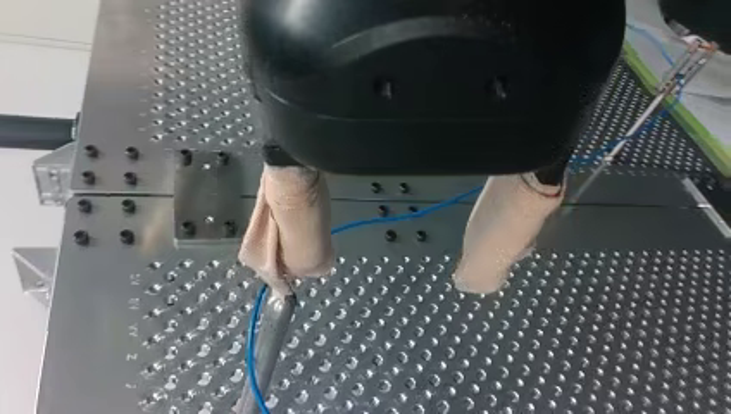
The estimated width of the bolted bracket at x=206, y=202 is 50mm.
From where the picture was taken, the bolted bracket at x=206, y=202 is about 425mm away.
